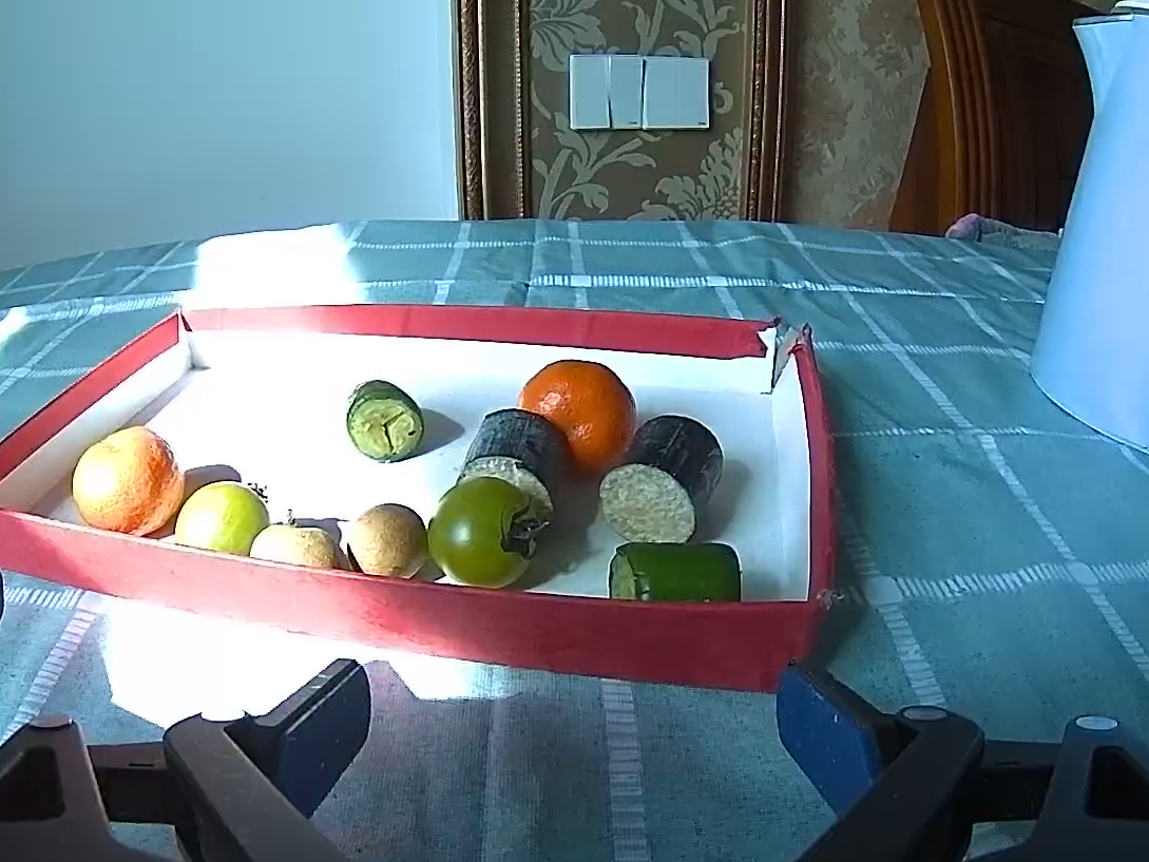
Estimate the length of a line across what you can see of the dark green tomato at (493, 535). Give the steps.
Real span ≈ 3.2 cm
Edge pixels: (437, 511), (533, 553)
Span in pixels = √((533 - 437)² + (553 - 511)²) = 105 px
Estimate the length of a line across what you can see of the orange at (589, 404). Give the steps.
Real span ≈ 2.8 cm
Edge pixels: (563, 431), (618, 377)
Span in pixels = √((618 - 563)² + (431 - 377)²) = 77 px
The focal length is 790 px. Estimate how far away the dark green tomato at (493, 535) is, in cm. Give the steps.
Distance = focal length × real span / span in pixels = 790 × 3.2 / 105 = 24.1 cm
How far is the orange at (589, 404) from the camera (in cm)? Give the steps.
Distance = focal length × real span / span in pixels = 790 × 2.8 / 77 = 28.7 cm
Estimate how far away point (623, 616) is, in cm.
19.5
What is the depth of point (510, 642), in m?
0.209
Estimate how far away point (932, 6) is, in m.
0.855
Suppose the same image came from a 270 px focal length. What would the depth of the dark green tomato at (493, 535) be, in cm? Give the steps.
Distance = focal length × real span / span in pixels = 270 × 3.2 / 105 = 8.2 cm
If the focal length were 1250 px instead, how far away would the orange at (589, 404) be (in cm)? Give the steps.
Distance = focal length × real span / span in pixels = 1250 × 2.8 / 77 = 45.5 cm
